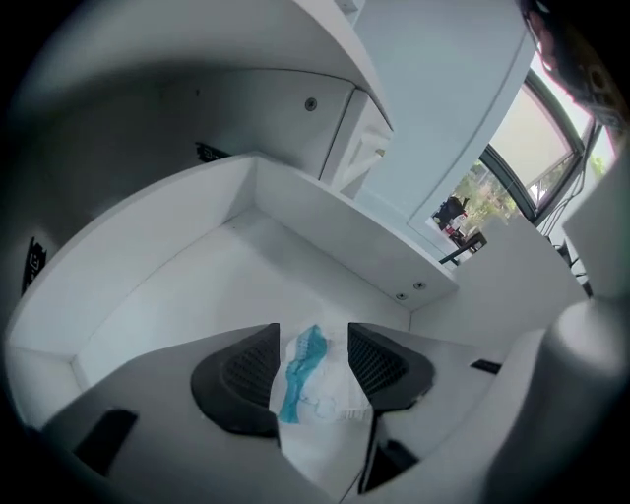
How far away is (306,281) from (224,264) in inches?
3.70

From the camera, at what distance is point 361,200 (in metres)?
0.97

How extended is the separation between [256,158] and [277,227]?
0.10m

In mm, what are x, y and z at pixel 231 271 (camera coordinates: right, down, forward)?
(-91, 23, 147)

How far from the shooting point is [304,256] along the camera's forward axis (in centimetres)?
18.7

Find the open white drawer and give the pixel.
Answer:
(177, 286)

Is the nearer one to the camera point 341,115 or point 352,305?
point 341,115

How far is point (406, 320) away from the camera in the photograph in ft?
0.59

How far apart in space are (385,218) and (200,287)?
104.3cm

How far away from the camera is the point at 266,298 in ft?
0.47

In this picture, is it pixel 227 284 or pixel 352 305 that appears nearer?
pixel 227 284

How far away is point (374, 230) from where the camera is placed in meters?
0.15

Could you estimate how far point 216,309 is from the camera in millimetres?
120

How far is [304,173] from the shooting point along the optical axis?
15.9cm

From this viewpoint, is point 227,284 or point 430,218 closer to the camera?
point 227,284

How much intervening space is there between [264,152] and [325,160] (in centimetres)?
8.8

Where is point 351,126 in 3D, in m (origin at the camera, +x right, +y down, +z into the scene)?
(0.037, -0.127, 0.125)

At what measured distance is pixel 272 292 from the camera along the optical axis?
0.15m
